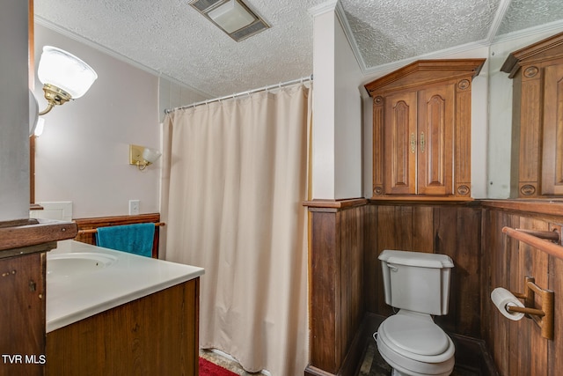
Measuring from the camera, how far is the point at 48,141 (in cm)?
149

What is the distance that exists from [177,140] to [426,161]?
1.98m

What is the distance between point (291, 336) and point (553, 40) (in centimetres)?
213

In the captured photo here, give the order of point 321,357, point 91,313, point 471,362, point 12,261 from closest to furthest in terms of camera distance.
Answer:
1. point 12,261
2. point 91,313
3. point 321,357
4. point 471,362

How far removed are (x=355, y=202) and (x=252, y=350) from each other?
119cm

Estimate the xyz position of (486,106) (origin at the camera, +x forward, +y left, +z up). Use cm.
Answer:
(163, -138, 55)

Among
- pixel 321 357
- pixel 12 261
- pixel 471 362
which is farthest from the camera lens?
pixel 471 362

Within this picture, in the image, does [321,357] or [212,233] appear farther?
[212,233]

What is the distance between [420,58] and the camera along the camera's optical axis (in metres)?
1.84

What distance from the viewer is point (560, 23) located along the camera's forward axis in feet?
3.90

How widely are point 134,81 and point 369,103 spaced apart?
75.3 inches

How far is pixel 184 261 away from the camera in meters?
2.02

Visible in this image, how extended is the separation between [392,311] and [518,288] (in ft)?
2.97

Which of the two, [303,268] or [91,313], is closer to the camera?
[91,313]

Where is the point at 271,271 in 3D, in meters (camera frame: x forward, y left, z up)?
(1.63, 0.07, -0.56)

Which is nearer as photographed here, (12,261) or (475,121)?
(12,261)

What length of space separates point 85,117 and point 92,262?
107cm

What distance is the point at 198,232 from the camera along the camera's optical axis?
1.97m

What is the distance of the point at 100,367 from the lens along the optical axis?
69 cm

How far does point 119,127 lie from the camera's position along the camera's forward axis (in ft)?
6.05

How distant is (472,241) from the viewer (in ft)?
5.43

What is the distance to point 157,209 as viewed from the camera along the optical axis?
85.2 inches

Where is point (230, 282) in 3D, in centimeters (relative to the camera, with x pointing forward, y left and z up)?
(178, 37, -69)
